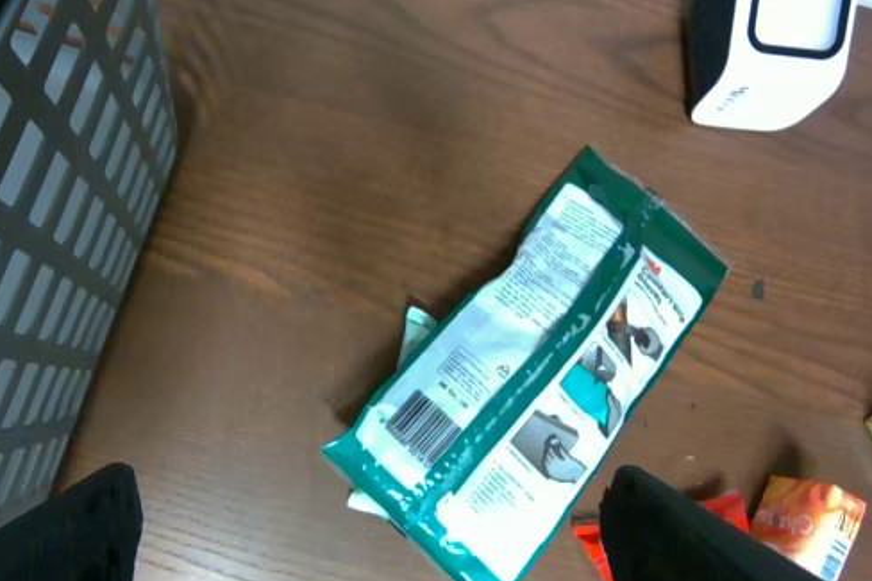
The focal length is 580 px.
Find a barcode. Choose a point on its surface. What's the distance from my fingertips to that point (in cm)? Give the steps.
Where the fingertips would meet: at (361, 497), depth ≈ 9.5 cm
Barcode: at (420, 424), depth ≈ 33.9 cm
Forward = object depth - fingertip depth = 33.9 - 9.5 = 24.4 cm
Right of the fingertips ≈ 3.2 cm
Down from the fingertips ≈ 4.3 cm
Distance = √(forward² + right² + down²) = √(24.4² + 3.2² + 4.3²) = 25.0 cm
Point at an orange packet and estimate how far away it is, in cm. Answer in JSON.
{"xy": [810, 513], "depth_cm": 35.1}
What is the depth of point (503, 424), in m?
0.345
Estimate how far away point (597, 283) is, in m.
0.380
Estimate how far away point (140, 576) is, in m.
0.348
